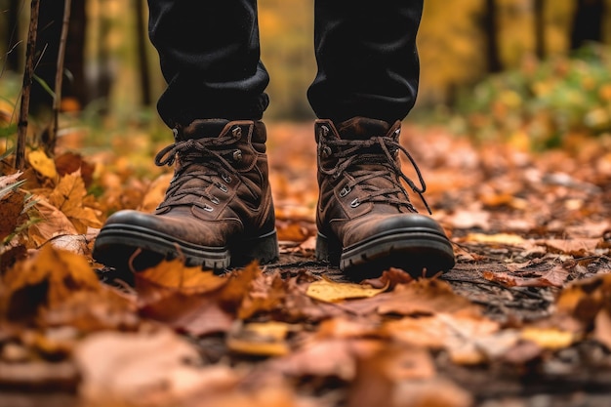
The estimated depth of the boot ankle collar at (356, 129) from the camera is 1250 mm.
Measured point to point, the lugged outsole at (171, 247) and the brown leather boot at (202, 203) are 120 mm apart.
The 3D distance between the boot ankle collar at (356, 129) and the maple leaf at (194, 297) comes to 421 mm.
